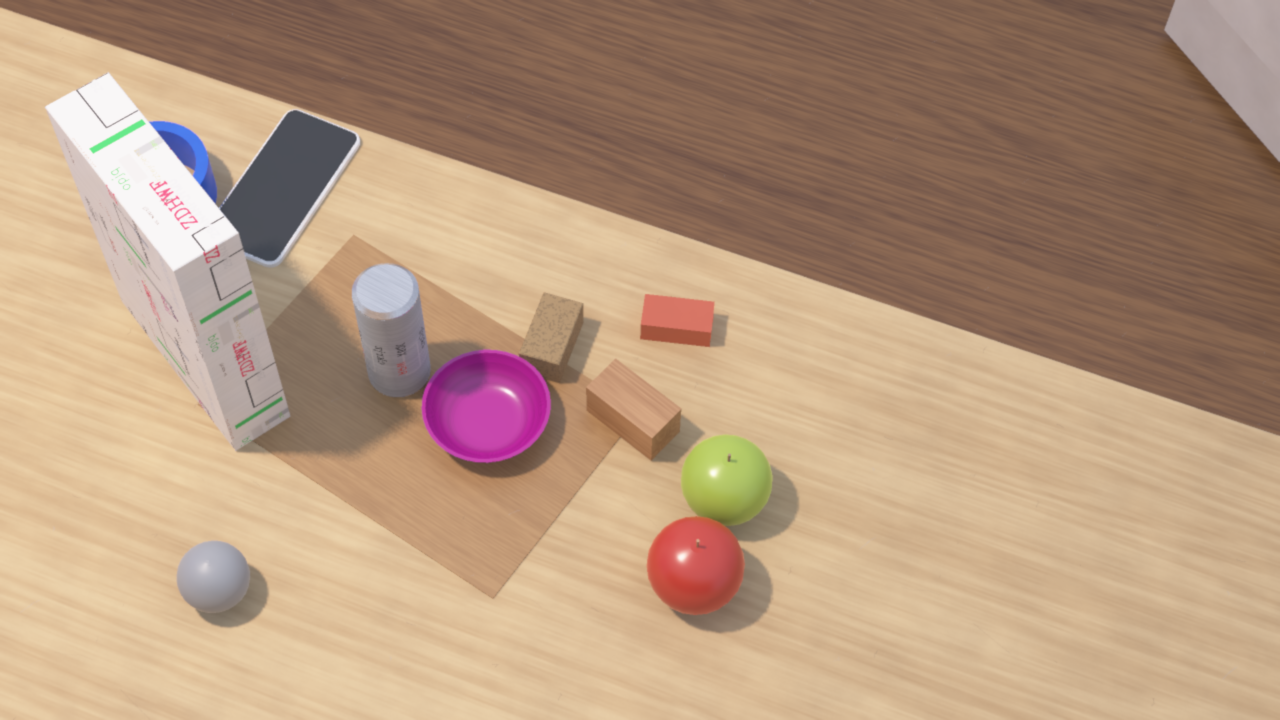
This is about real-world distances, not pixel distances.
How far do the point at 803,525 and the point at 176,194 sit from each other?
566mm

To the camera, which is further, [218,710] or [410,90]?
[410,90]

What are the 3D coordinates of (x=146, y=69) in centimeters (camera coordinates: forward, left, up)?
(186.3, 45.9, 27.0)

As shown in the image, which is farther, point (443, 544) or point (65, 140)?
point (443, 544)

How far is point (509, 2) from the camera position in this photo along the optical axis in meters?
2.777

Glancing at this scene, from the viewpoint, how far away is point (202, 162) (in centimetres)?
175.2

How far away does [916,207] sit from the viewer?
2.613 meters

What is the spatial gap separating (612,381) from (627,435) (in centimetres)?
4.7

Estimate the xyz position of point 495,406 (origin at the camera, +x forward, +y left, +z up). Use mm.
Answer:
(1682, 121, -39)

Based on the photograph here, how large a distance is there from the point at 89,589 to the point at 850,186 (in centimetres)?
132.0

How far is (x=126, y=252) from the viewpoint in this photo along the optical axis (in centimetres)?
155.7

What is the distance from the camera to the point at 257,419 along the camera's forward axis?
164.7 cm

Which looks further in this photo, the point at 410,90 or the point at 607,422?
the point at 410,90

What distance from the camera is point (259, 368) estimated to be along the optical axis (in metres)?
1.592

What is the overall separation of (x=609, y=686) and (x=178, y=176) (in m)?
0.510

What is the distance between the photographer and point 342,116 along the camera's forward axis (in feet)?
8.773

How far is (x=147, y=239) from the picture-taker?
1.441 meters
